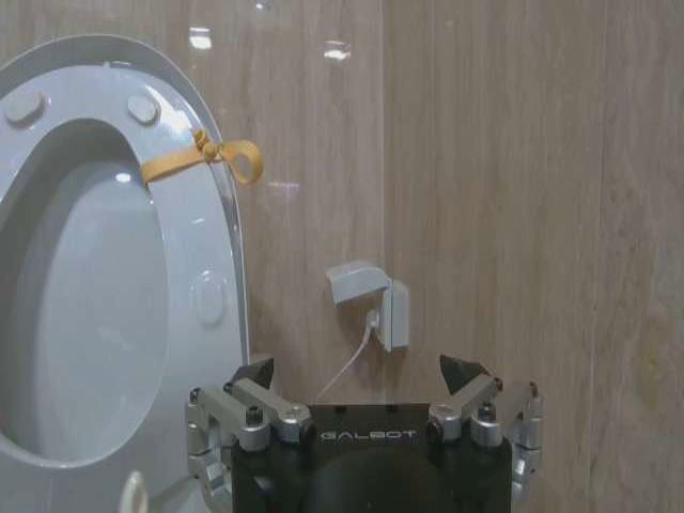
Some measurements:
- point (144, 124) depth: 0.429 meters
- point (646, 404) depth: 0.294 meters
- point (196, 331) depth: 0.387 meters
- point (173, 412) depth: 0.375 meters
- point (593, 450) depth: 0.346 meters
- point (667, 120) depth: 0.270 meters
